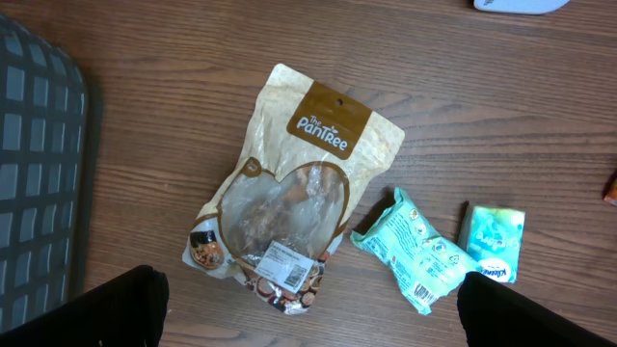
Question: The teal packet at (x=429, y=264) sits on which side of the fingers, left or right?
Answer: right

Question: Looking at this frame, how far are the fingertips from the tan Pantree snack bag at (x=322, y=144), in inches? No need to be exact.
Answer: 9 in

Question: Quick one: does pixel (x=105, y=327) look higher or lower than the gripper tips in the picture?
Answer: lower

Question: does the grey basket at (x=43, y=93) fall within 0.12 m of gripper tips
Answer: no

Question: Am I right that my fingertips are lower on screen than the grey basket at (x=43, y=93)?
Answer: yes

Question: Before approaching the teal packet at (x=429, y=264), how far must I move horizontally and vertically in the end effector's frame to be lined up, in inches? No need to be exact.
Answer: right: 5 in, down: 6 in

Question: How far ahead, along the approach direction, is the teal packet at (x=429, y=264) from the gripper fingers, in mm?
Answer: 169 mm

